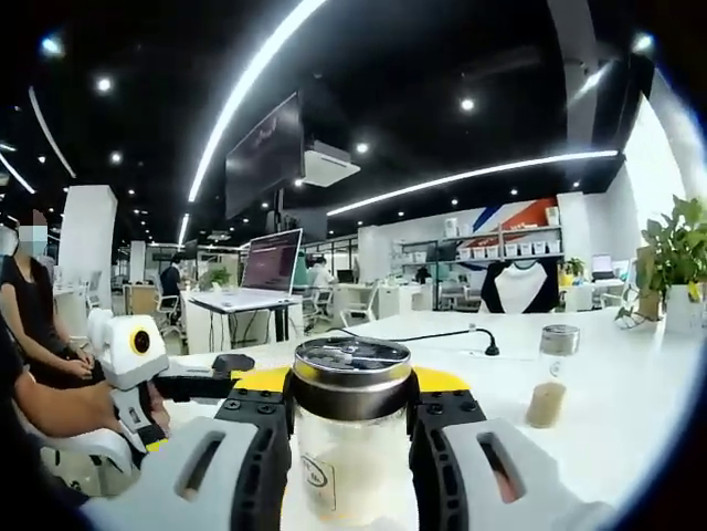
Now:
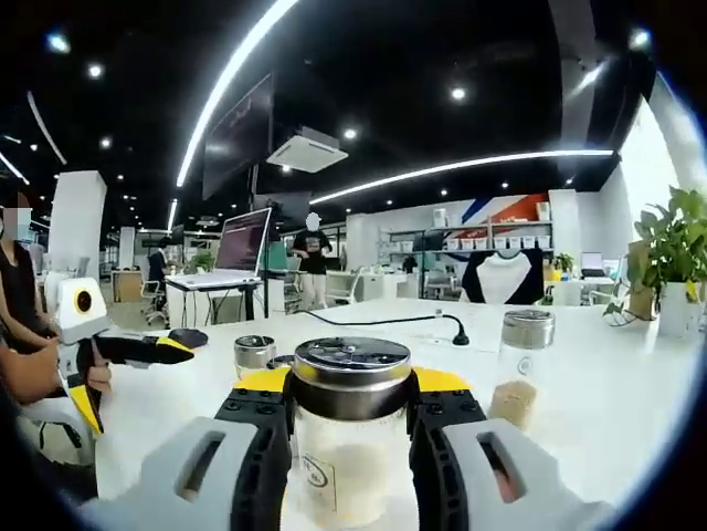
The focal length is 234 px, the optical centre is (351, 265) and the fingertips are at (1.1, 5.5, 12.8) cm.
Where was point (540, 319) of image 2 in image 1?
[570, 332]
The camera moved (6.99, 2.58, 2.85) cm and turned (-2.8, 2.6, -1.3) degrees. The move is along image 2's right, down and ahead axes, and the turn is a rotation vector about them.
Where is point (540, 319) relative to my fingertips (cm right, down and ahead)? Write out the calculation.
Match in image 1: (570, 332)
Lens distortion: too large to triangulate
Depth by eye ≈ 14.3 cm
Right of the camera ≈ 15.8 cm
Down from the camera ≈ 4.5 cm
From the fingertips = (right, down, depth) − fingertips = (15.8, 4.5, 14.3) − (1.1, 5.5, 12.8) = (14.7, -1.0, 1.5) cm
Between the fingers? no
